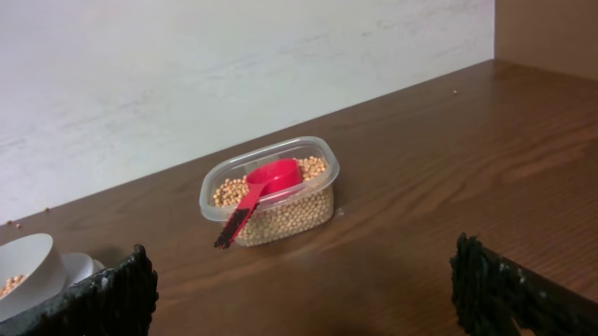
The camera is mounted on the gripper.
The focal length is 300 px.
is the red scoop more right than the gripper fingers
no
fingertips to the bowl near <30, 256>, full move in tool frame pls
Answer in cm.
30.4 to the left, 16.4 down, 19.5 forward
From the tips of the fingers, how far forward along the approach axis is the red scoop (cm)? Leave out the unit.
23.2
